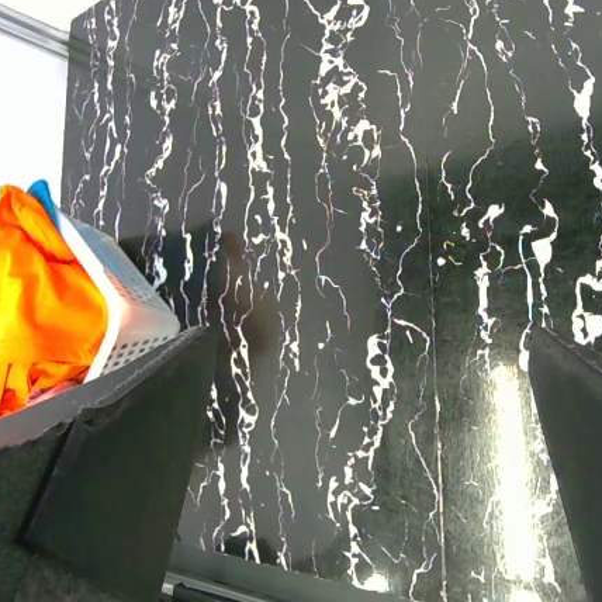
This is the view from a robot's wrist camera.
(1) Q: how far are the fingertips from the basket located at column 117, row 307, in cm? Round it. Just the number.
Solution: 41
